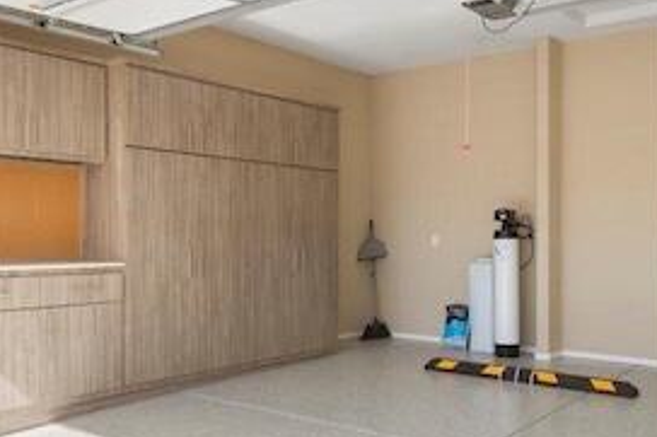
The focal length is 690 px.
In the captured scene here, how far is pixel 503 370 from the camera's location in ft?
18.5

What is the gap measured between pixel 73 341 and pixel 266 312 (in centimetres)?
183

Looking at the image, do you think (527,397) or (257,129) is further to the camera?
(257,129)

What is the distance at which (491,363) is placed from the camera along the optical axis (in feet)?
20.5

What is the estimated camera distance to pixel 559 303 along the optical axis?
256 inches

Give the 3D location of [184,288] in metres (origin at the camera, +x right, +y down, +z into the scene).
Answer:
(-1.11, 0.56, 5.53)

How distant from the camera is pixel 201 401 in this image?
5.08 meters

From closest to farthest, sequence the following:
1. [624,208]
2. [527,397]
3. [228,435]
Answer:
[228,435], [527,397], [624,208]

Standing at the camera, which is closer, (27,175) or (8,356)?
(8,356)

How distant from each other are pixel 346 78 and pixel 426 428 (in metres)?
4.61

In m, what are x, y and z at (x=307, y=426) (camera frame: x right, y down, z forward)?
(-0.12, 1.32, 4.38)

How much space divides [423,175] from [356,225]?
37.5 inches

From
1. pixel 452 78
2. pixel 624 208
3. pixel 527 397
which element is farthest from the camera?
pixel 452 78

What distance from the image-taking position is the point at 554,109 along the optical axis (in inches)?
254

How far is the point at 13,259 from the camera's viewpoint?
5.10 metres

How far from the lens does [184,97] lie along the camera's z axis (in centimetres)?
563

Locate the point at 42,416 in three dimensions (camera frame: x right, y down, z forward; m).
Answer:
(-1.83, 1.29, 4.59)

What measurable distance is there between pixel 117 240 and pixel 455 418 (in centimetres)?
275

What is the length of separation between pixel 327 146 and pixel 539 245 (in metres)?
2.27

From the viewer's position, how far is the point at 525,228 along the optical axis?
673cm

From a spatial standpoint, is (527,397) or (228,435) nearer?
(228,435)

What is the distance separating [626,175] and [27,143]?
4.91 metres

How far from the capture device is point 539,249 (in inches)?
255
